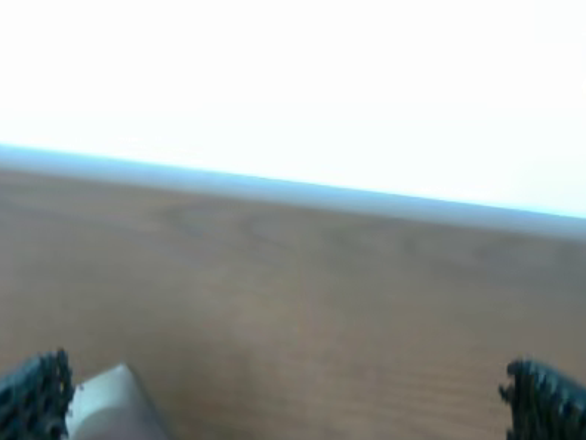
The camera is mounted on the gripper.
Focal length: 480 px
**Depth of the surface at (558, 120) from the viewer in centimetres? Tell me briefly.**
Its depth is about 62.5 centimeters.

**Measure the surface at (136, 142) to the surface at (12, 18), straight line. In centimetres, please. Tell me briefly.**
Roughly 18.0 centimeters in a straight line.

**What depth does the camera see the surface at (395, 388) at in centimetres? Tell me briefly.**
Close to 46.5 centimeters.

**The surface at (264, 107) is how far from the camera in centimetres? Tell me briefly.**
Somewhere near 58.1 centimeters.

**Compute the depth of the surface at (136, 142) in camera coordinates. In centimetres, please. Tell me briefly.**
Its depth is about 59.7 centimeters.

**What's the distance from my viewpoint to the surface at (314, 156) in centimetres? Tell me briefly.**
Close to 62.9 centimeters.

